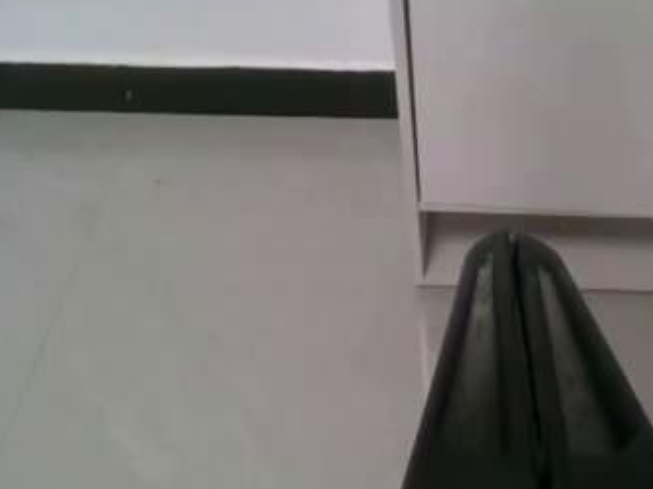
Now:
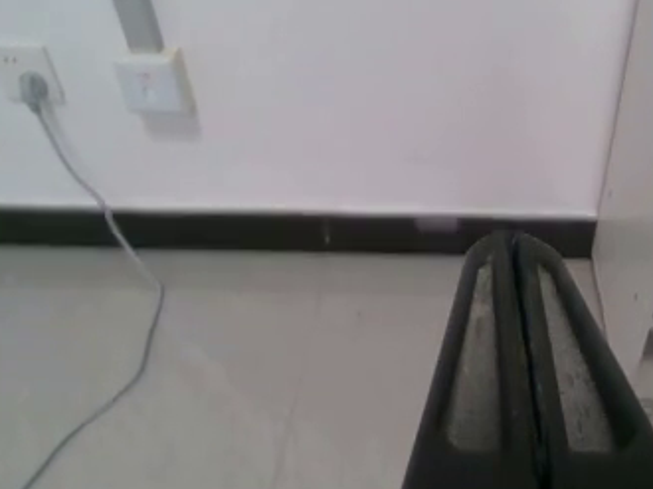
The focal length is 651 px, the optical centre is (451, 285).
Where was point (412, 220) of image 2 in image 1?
[221, 76]
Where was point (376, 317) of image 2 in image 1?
[170, 187]
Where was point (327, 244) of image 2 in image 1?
[124, 102]
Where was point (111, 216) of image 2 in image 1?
out of view
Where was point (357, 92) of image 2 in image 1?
out of view
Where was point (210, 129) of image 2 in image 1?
out of view
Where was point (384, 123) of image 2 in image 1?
out of view
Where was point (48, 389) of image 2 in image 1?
out of view
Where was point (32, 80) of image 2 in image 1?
out of view
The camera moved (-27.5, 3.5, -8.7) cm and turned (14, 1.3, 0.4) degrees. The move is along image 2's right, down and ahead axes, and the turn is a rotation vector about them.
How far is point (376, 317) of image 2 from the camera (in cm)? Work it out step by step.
Same point in image 1: (170, 187)
Lens distortion: small
Corrected for the turn = (170, 187) rotated by (-14, -1.3, -0.4) degrees = (154, 349)
Parallax in x = 154 - 376 = -222 px
Pixels from centre = 154 - 451 = -297 px
Depth = (focal length × move right - pixels from centre × move ahead) / parallax = (651 × (-27.5) - (-297) × (-8.7)) / (-222) = (-17902.5 - 2583.9) / (-222) = -20486.4 / (-222) = 92.3 cm
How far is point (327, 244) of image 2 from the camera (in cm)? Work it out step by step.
Same point in image 1: (124, 102)
Lens distortion: small
Corrected for the turn = (124, 102) rotated by (-14, -1.3, -0.4) degrees = (117, 267)
Parallax in x = 117 - 327 = -210 px
Pixels from centre = 117 - 451 = -334 px
Depth = (focal length × move right - pixels from centre × move ahead) / parallax = (651 × (-27.5) - (-334) × (-8.7)) / (-210) = (-17902.5 - 2905.8) / (-210) = -20808.3 / (-210) = 99.1 cm
